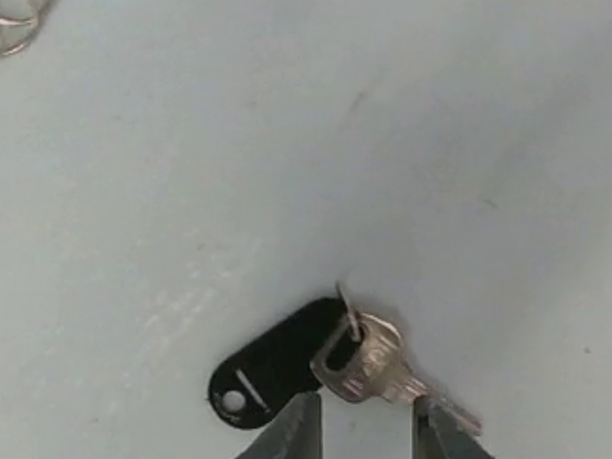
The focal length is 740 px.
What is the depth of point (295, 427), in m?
0.122
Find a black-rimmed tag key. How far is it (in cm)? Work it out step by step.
Location: (259, 378)
Endpoints: (215, 413), (335, 330)
Apparent size = sqrt((335 - 215)^2 + (413 - 330)^2) = 146 px
Physical size: about 4.0 cm
Depth = focal length * physical size / apparent size = 740 * 4.0 / 146 = 20.3 cm
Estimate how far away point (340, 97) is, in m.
0.198
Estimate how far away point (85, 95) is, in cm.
19.3
